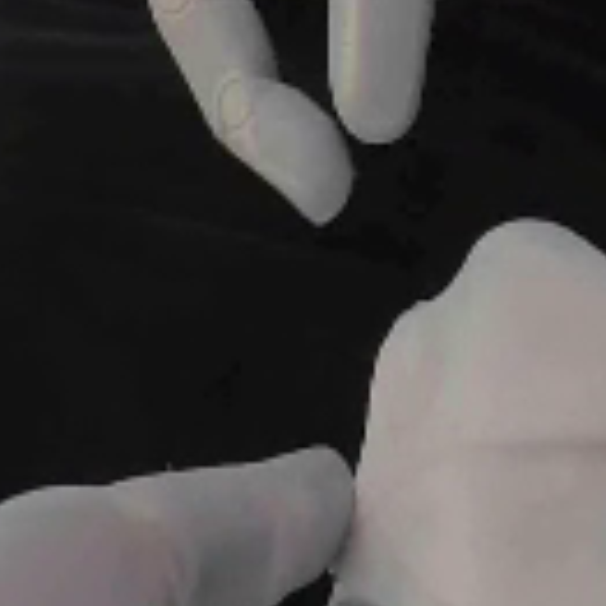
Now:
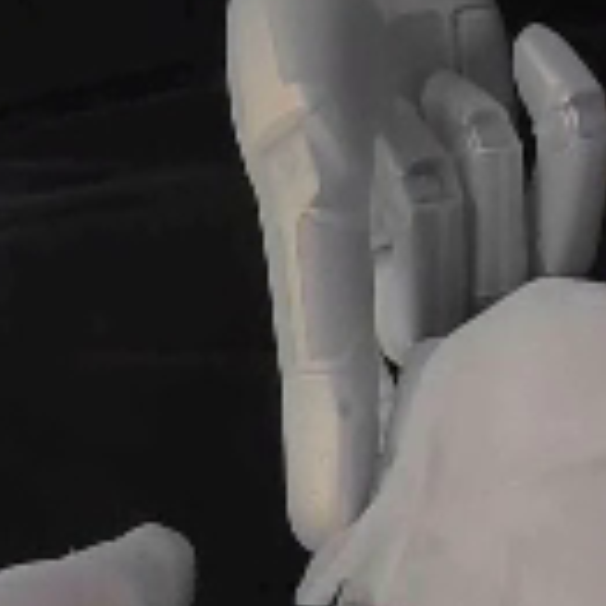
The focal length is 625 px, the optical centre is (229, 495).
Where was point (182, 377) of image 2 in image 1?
[189, 243]
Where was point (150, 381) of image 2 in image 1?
[156, 241]
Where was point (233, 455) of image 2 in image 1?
[231, 332]
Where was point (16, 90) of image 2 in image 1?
out of view
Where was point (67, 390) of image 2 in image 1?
[69, 234]
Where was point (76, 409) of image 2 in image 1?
[77, 254]
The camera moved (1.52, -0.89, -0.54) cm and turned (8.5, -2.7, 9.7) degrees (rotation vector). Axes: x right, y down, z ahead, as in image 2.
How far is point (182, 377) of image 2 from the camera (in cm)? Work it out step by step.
In image 1: (189, 243)
Lens distortion: too large to triangulate
Estimated depth ≈ 84.3 cm
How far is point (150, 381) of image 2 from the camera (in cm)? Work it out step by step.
In image 1: (156, 241)
Lens distortion: too large to triangulate
Estimated depth ≈ 85.9 cm
